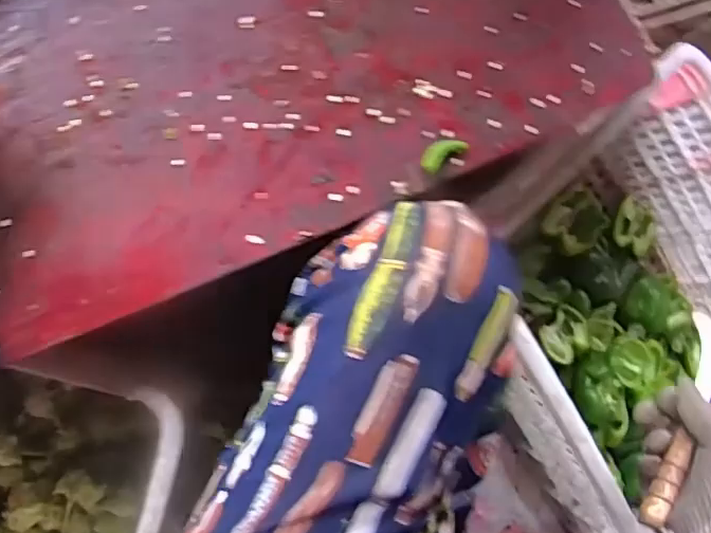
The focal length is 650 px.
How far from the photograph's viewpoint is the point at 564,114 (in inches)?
18.78

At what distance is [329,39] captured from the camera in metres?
0.446

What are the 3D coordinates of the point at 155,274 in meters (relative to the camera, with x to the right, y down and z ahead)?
(-0.129, 0.005, 0.408)

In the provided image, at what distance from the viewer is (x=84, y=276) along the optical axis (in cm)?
40.0

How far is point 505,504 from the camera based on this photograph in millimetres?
782

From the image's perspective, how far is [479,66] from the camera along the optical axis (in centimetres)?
46.6

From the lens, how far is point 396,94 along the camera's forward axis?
0.453 m

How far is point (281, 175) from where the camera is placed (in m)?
0.432

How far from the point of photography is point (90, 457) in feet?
2.104

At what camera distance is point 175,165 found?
419mm

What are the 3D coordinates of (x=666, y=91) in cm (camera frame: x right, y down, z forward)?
(35.9, -18.3, 64.8)

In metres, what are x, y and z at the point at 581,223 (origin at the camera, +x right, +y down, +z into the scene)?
(0.291, -0.052, 0.793)
